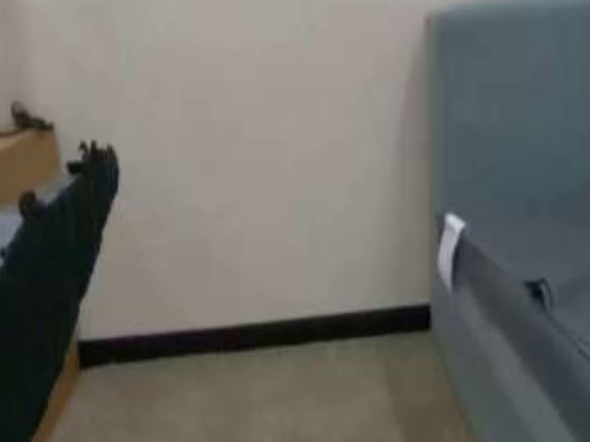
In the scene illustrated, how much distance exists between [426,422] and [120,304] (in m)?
0.72

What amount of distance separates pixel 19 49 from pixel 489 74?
3.285ft

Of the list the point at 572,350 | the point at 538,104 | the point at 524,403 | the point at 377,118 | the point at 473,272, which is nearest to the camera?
the point at 572,350

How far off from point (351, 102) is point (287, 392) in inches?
19.52

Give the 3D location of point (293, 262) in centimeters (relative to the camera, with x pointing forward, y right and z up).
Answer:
(140.9, -0.1, -7.1)

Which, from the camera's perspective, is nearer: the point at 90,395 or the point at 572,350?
the point at 572,350

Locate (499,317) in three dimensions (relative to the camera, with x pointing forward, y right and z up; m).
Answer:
(0.822, 0.282, -0.098)

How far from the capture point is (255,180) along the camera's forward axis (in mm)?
1370

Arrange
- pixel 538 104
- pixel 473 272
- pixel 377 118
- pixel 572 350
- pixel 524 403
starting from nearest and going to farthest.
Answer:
pixel 572 350 < pixel 524 403 < pixel 473 272 < pixel 538 104 < pixel 377 118

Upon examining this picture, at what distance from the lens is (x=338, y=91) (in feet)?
4.40

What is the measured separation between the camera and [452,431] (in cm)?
112.1

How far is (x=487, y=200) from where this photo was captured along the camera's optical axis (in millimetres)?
1205

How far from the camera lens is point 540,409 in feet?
2.32

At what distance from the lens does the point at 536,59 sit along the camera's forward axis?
46.12 inches

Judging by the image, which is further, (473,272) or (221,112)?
(221,112)

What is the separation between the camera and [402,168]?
4.516 feet

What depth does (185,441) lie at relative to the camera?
3.813 ft

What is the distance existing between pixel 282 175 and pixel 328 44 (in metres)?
0.24

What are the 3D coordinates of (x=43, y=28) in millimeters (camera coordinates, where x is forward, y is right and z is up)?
(1298, -544, 314)

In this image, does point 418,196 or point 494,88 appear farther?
point 418,196

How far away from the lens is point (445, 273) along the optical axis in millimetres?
1048

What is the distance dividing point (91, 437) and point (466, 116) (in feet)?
2.88

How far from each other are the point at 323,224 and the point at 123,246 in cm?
45.7
